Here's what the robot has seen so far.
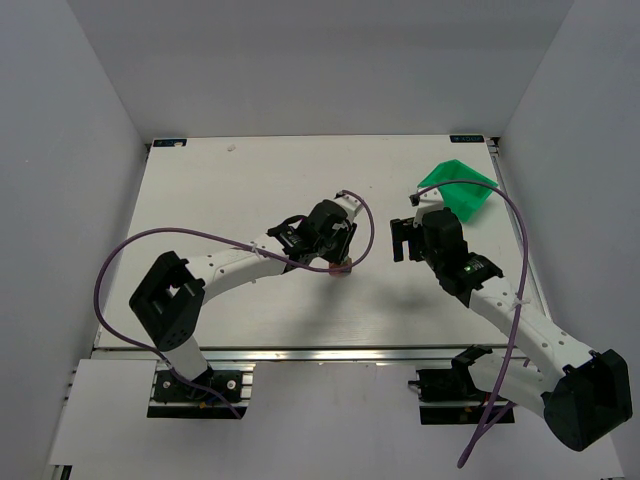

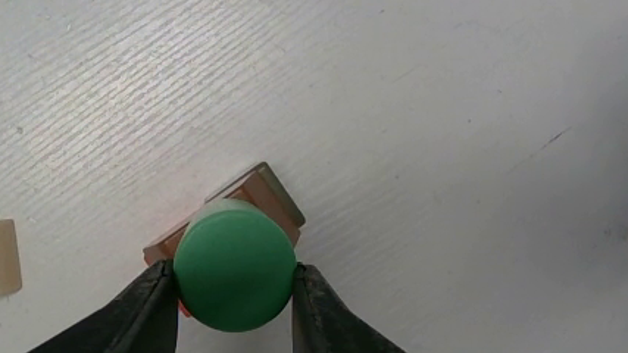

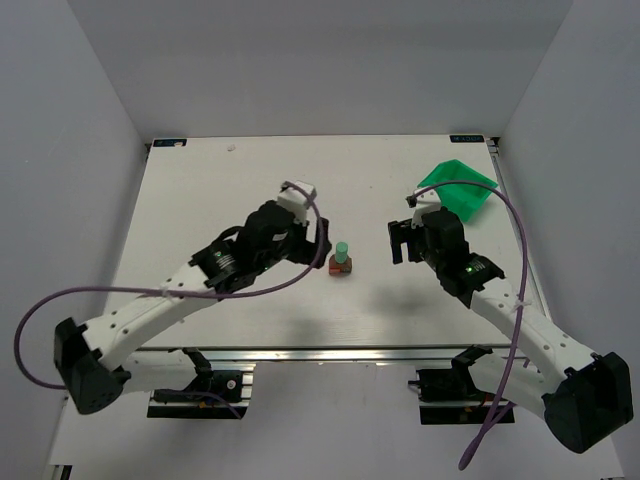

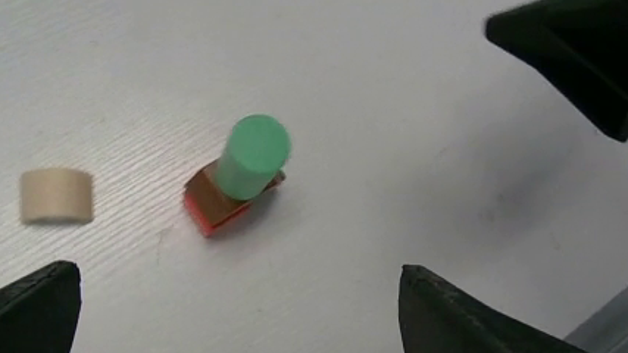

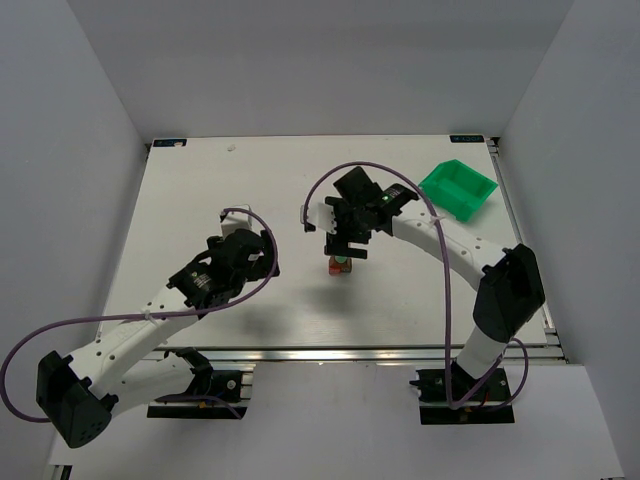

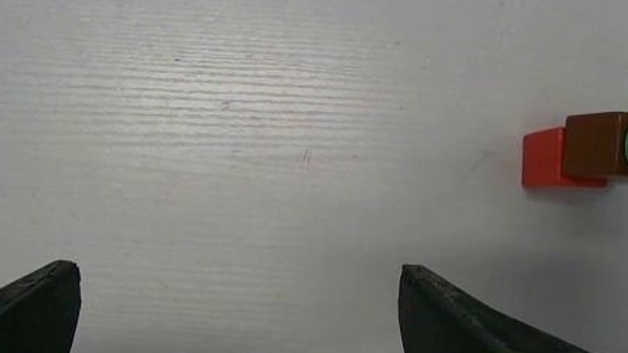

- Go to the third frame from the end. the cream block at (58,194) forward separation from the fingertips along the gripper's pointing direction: 14.1 cm
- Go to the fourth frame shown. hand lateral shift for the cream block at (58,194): left: 11.3 cm
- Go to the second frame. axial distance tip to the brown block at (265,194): 5.8 cm
